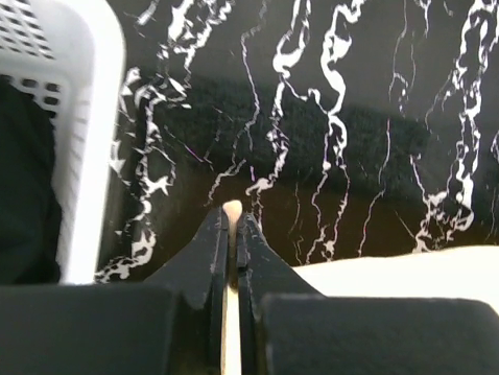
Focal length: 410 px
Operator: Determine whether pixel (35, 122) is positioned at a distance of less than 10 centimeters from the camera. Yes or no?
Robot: no
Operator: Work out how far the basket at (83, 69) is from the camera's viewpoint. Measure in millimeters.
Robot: 214 millimeters or so.
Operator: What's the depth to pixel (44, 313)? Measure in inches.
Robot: I'd say 1.3 inches.
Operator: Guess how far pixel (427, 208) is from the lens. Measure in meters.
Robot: Around 0.368 meters.
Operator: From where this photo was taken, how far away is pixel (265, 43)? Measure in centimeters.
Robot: The camera is 31.5 centimeters from pixel (265, 43).
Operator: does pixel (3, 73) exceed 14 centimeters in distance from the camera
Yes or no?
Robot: yes
